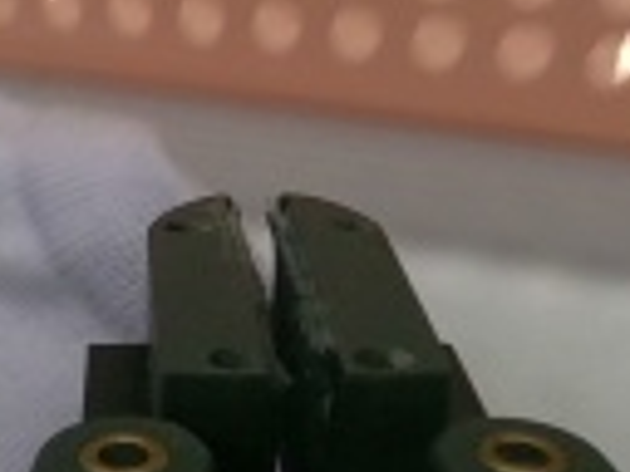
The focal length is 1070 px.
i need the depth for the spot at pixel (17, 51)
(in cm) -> 22.4
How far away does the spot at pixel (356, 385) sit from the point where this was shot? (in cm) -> 7.6
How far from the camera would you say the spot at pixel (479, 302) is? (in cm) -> 18.3
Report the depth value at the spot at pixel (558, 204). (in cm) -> 19.8
